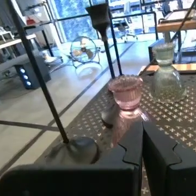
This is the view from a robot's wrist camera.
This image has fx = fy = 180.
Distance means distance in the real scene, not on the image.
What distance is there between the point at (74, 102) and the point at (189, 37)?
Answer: 2.47 m
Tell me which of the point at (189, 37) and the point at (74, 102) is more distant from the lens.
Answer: The point at (189, 37)
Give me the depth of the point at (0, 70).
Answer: 3.13 m
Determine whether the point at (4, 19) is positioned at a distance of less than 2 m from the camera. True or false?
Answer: False
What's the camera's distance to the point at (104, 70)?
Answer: 3.52 m
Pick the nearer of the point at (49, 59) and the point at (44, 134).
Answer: The point at (44, 134)
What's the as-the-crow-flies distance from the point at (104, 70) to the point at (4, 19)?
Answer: 2.14 m
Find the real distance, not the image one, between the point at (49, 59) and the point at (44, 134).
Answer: 2.58 m
